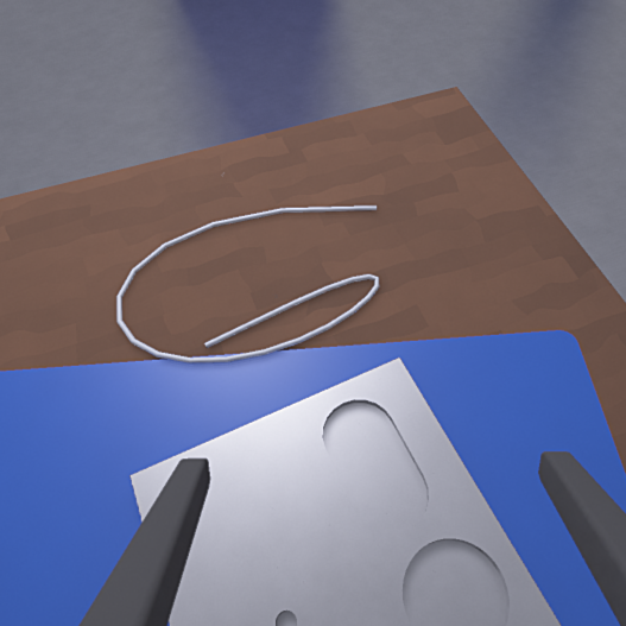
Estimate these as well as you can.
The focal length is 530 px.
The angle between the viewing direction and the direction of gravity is 32 degrees.
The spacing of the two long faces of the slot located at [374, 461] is 40mm.
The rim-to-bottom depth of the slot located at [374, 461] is 5mm.
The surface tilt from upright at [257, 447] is 90 degrees.
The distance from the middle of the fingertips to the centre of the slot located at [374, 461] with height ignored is 45mm.
